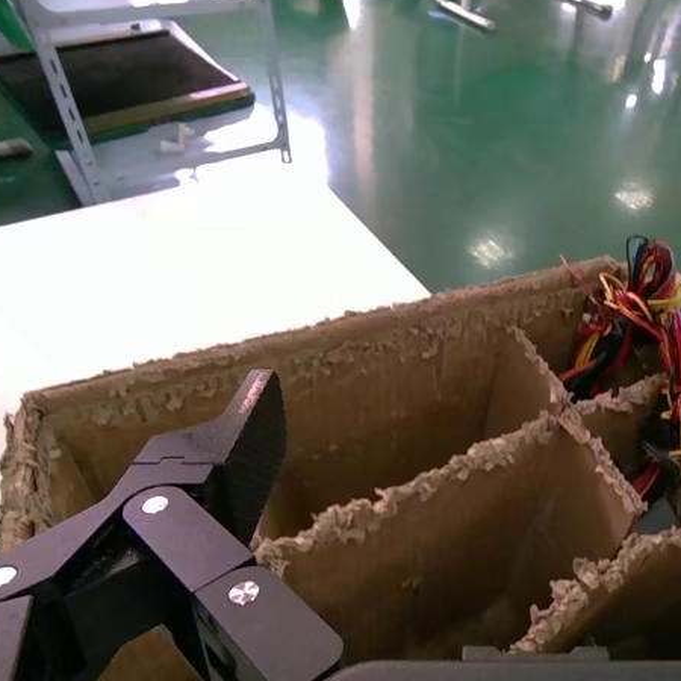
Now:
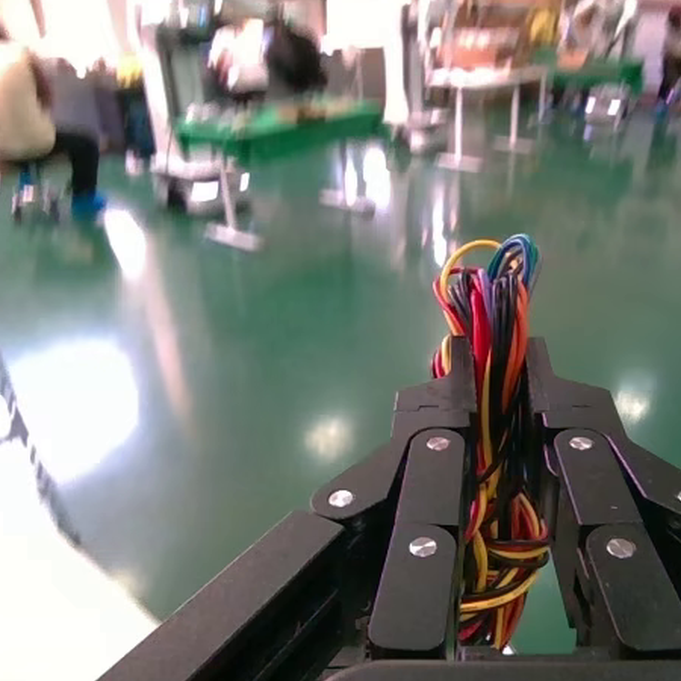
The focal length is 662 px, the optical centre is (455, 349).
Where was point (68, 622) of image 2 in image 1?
[358, 276]
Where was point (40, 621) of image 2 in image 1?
[335, 268]
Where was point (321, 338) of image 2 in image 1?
[535, 132]
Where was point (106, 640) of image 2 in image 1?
[390, 296]
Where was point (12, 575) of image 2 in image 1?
[310, 231]
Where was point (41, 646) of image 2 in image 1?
[338, 287]
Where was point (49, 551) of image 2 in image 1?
[338, 220]
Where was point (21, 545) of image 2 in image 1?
[316, 210]
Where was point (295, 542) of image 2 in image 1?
on the gripper
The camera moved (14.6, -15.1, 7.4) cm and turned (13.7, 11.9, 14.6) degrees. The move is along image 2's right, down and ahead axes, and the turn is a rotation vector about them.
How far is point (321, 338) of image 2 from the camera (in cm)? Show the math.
In image 1: (535, 132)
Lens distortion: small
With the camera's turn undone = (535, 132) rotated by (-13.7, -11.9, -14.6) degrees = (362, 301)
Parallax in x = 362 - 321 = 41 px
Pixels from centre = 362 - 455 = -93 px
Depth = (focal length * move right - pixels from centre * move ahead) / parallax = (662 * 14.6 - (-93) * 7.4) / 41 = (9665.2 - (-688.2)) / 41 = 10353.4 / 41 = 252.5 cm
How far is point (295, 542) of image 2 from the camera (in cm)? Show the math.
In image 1: it moves with the camera, so can't triangulate
Depth by eye ~ 8.8 cm
